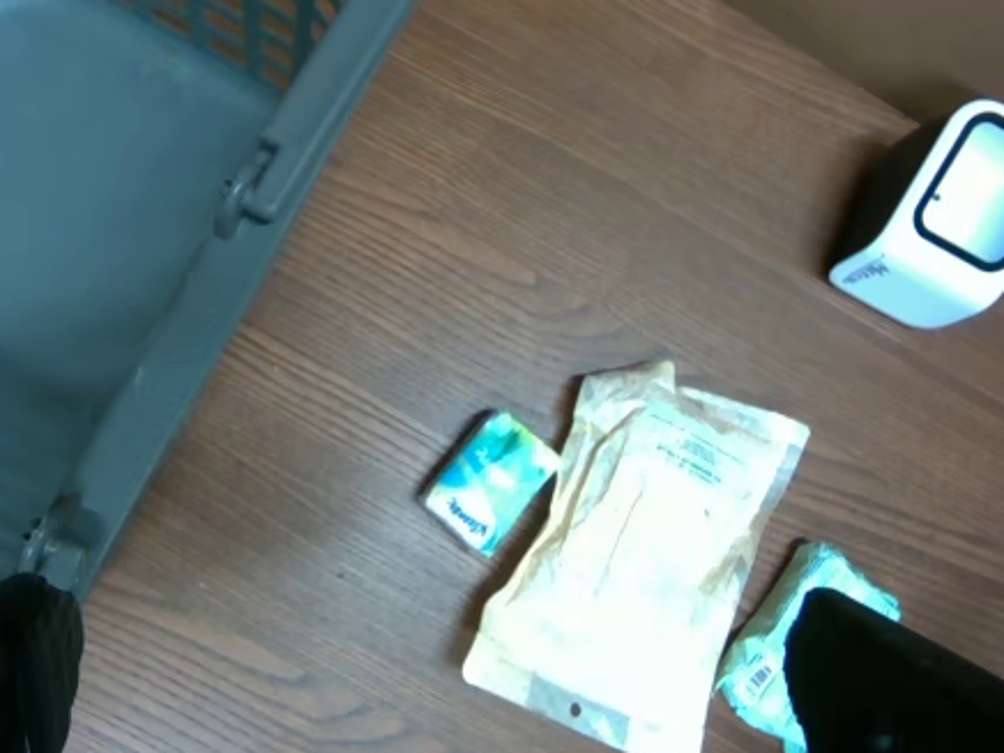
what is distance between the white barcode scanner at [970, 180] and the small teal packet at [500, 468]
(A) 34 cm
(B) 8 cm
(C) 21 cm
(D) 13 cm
A
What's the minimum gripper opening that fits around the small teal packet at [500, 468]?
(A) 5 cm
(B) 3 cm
A
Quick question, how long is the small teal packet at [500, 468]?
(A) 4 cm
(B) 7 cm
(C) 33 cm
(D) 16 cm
B
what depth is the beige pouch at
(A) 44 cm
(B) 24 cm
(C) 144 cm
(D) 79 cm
A
